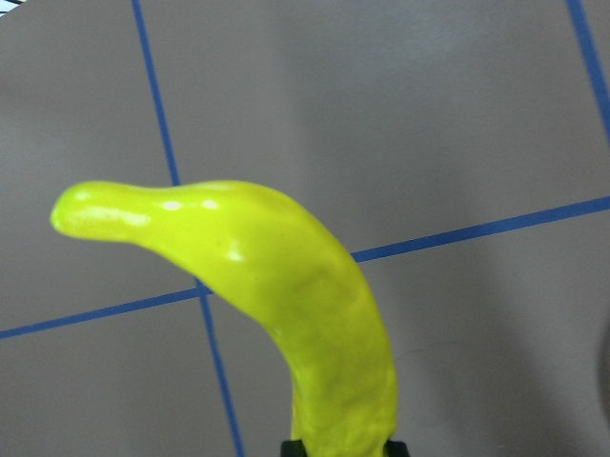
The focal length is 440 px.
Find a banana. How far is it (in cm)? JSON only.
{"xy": [235, 233], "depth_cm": 11.3}
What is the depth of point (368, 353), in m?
0.129
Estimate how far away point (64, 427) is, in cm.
55.4
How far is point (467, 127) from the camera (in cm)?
37.6
